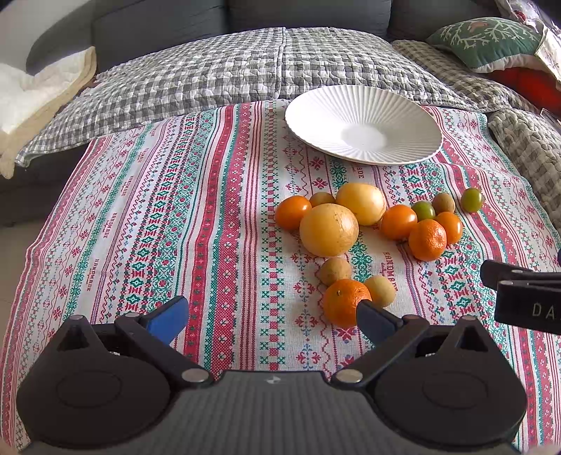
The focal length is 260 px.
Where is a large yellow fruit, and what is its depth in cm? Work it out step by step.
Location: (330, 226)
Endpoints: (299, 230), (358, 230)
Apparent size = 358 - 299 = 59 px
Real size ≈ 5.0 cm
Distance from the camera = focal length · real size / apparent size = 260 · 5.0 / 59 = 22.0 cm
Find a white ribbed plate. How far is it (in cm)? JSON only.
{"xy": [361, 124], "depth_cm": 34.7}
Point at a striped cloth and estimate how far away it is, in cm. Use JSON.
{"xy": [164, 210], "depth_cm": 29.2}
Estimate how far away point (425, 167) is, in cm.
27.6
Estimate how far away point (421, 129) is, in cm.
29.6
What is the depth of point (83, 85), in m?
0.683
